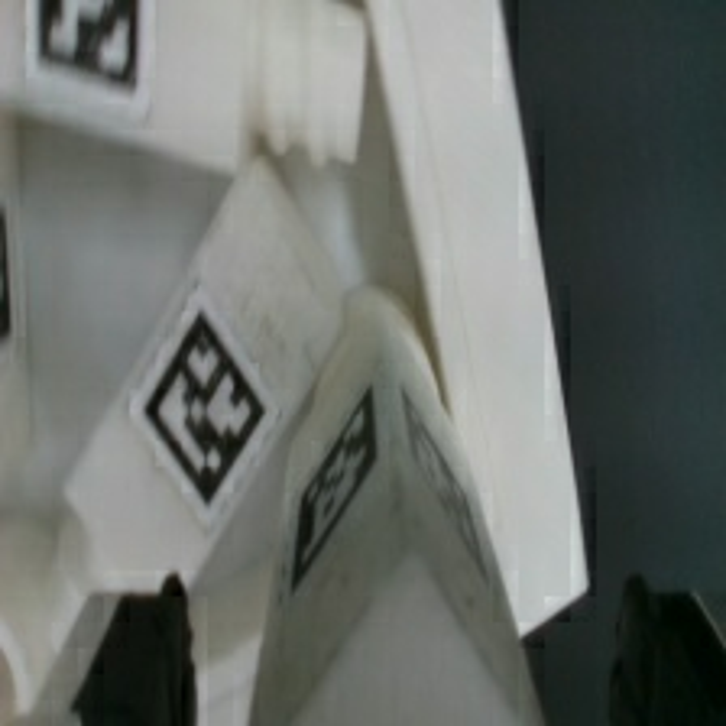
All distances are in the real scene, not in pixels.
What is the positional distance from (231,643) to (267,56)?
0.087 metres

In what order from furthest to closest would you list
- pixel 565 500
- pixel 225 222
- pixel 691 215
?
1. pixel 691 215
2. pixel 565 500
3. pixel 225 222

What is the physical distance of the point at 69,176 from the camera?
14.1 centimetres

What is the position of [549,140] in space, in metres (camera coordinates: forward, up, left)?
(0.150, 0.036, -0.053)

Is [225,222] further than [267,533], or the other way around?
[267,533]

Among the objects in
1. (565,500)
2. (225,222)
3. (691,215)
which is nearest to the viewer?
(225,222)

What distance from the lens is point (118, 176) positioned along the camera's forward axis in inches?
5.59

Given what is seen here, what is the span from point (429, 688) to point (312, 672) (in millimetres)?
15

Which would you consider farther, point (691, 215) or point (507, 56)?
point (691, 215)

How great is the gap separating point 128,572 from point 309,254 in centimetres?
6.3

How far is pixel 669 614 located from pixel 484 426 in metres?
0.058

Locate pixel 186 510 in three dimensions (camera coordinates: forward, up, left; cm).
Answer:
(12.6, -2.1, 4.5)

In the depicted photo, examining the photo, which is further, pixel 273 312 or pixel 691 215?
pixel 691 215

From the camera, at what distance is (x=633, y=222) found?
0.155 meters

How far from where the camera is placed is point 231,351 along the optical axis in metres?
0.120

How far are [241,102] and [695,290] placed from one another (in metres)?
0.139

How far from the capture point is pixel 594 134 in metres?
0.150

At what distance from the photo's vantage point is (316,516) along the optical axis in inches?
3.68

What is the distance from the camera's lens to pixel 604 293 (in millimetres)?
158

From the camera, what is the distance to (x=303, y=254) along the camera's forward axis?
11.9cm

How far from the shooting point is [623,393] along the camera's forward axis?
163mm

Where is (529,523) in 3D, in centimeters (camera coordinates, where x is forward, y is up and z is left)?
(13.7, -2.5, -4.3)

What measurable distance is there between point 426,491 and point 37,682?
0.116 m
